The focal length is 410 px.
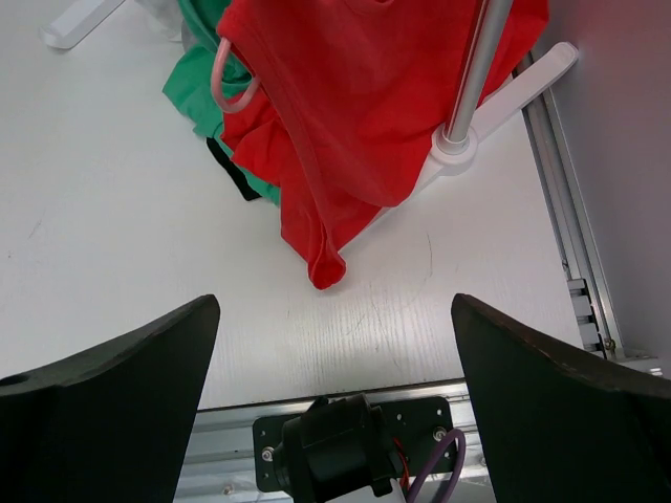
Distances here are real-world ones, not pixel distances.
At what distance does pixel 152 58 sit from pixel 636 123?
57.1 cm

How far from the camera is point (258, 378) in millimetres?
434

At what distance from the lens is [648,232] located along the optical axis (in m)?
0.393

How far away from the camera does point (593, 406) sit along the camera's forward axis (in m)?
0.068

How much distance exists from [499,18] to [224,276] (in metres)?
0.354

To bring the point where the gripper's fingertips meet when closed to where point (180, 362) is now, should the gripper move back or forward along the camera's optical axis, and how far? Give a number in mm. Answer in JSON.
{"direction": "back", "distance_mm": 33}

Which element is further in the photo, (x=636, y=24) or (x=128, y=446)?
(x=636, y=24)

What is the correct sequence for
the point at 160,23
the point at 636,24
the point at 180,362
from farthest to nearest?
the point at 160,23, the point at 636,24, the point at 180,362

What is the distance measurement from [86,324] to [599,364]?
510mm

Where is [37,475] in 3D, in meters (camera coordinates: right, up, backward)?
(-0.048, -0.035, -0.065)

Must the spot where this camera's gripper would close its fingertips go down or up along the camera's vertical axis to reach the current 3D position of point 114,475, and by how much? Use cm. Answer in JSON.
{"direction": "down", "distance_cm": 2.8}

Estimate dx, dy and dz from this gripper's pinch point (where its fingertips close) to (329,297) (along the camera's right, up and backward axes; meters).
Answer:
(-0.006, -0.026, -0.299)

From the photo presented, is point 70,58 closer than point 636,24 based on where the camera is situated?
No

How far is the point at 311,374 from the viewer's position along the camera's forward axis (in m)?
0.430

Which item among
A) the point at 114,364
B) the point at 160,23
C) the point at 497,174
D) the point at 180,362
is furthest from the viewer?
the point at 160,23

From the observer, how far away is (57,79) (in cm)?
54.5

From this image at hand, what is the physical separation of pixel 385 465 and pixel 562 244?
32.4 centimetres

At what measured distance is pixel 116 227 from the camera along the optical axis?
48.7 cm

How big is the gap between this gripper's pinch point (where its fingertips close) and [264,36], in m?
0.122

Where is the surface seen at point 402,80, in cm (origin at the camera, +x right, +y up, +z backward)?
(6.0, 16.2, -37.4)

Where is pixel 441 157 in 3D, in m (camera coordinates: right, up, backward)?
(0.115, 0.109, -0.447)

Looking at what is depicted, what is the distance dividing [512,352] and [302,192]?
0.332m

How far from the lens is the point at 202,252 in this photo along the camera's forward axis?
47.1 cm

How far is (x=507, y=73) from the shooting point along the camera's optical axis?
47.7 cm

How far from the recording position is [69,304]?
46.9 centimetres

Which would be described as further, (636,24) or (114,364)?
(636,24)

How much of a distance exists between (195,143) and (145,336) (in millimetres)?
453
